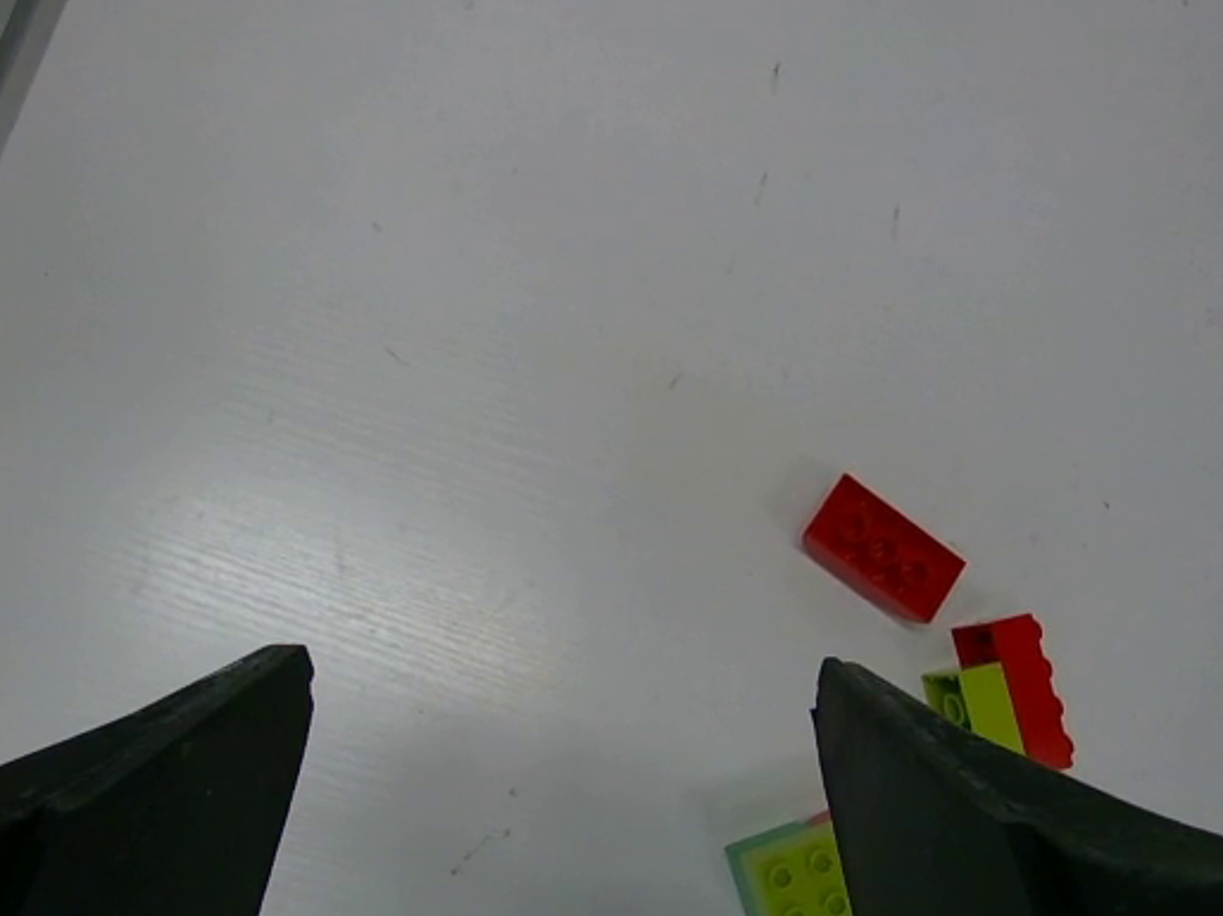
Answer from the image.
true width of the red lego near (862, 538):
0.04 m
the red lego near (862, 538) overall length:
0.06 m
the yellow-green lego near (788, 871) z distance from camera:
0.34 m
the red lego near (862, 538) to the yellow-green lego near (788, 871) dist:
0.13 m
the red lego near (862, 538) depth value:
0.38 m
